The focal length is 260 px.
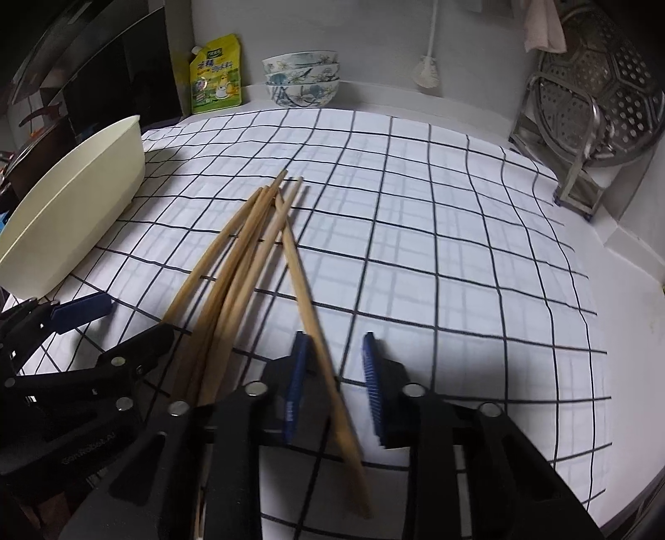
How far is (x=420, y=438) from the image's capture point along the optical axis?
0.187 feet

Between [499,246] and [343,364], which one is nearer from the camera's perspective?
[343,364]

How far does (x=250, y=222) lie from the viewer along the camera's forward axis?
0.175m

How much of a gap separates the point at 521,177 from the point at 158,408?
0.397m

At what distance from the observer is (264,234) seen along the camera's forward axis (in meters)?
0.176

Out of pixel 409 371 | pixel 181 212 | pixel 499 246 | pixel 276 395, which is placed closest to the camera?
pixel 276 395

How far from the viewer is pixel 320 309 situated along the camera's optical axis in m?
0.143

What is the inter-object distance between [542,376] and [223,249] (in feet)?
0.758

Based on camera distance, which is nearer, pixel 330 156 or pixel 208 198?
pixel 208 198

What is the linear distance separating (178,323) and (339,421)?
0.356 feet

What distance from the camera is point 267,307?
142mm

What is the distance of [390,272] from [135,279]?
186mm

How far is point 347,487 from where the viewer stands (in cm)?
8.7

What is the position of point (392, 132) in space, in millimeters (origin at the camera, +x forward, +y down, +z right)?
(261, -180, 69)

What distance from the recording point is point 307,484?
0.088m

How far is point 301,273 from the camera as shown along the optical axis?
154 millimetres

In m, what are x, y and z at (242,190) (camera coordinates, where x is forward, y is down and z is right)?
(0.208, -0.083, -0.082)
